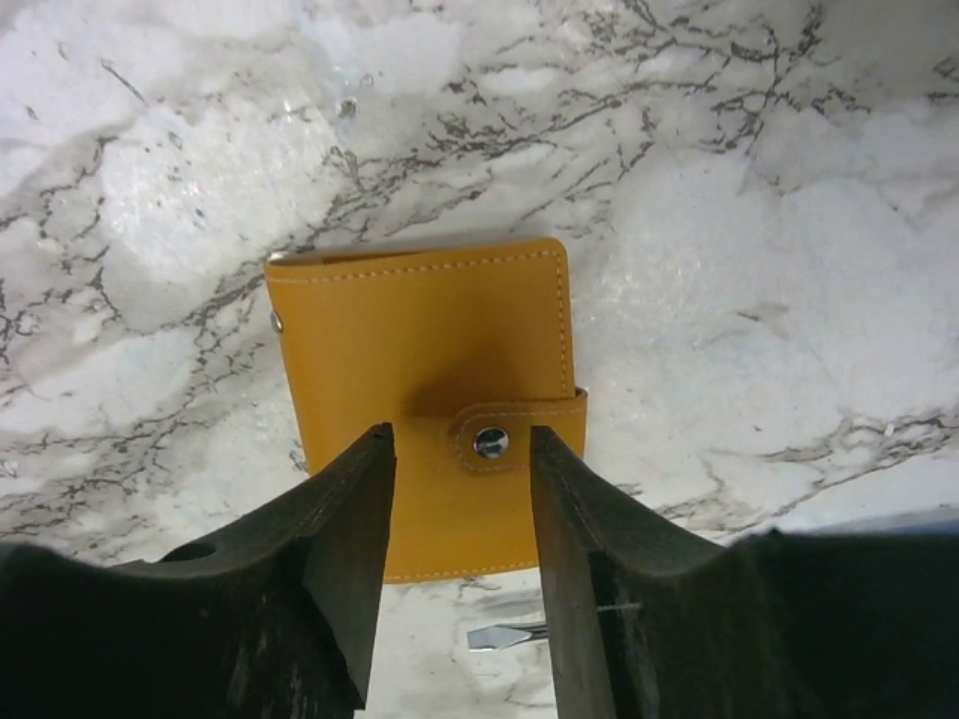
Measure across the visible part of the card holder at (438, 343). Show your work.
Actual size ≈ 8.0 cm
Edges: (299, 427), (575, 388)
Size in the image = √((575 - 299)² + (427 - 388)²) = 279 px
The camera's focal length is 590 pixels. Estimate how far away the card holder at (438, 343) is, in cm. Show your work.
Depth = focal length · actual size / size in the image = 590 · 8.0 / 279 = 16.9 cm
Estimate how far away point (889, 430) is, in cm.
18.2
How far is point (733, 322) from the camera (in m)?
0.168
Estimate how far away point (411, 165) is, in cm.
15.2
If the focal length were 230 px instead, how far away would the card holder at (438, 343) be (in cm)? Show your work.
Depth = focal length · actual size / size in the image = 230 · 8.0 / 279 = 6.6 cm
